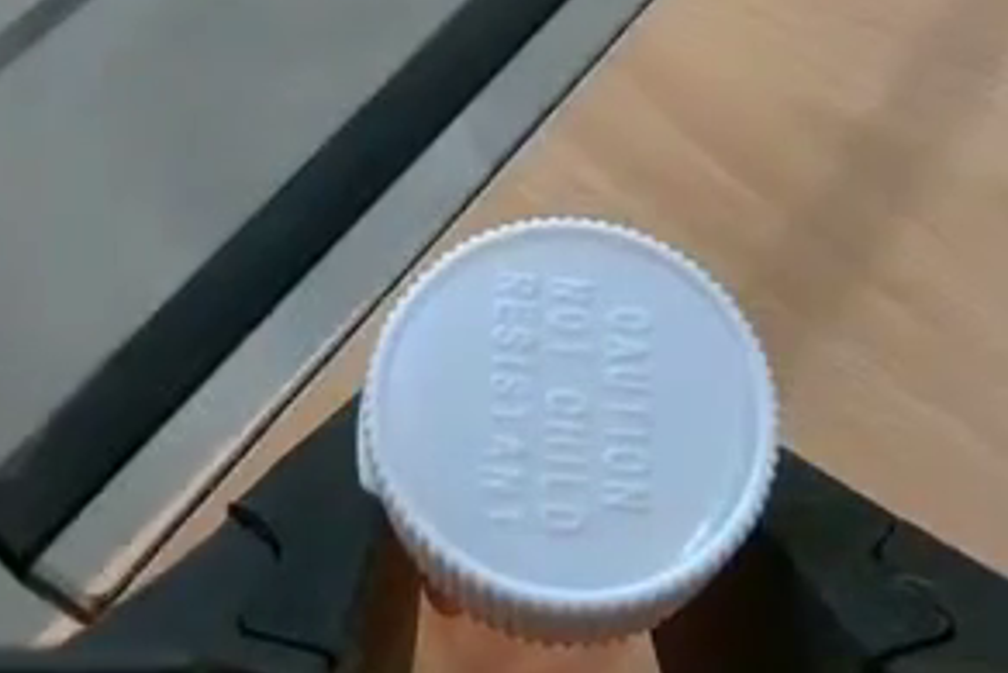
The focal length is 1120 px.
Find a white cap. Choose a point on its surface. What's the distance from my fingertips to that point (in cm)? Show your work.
Where the fingertips would meet: pixel (546, 431), depth ≈ 11.0 cm
White cap: pixel (564, 419), depth ≈ 7.2 cm
Forward = object depth − fingertip depth = 7.2 − 11.0 = -3.8 cm
Right of the fingertips ≈ -0.2 cm
Down from the fingertips ≈ -0.7 cm
Straight-line distance = √(forward² + right² + down²) = √((-3.8)² + (-0.2)² + (-0.7)²) = 3.9 cm
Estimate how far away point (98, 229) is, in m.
1.463
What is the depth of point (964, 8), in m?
0.174
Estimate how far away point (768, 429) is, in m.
0.073
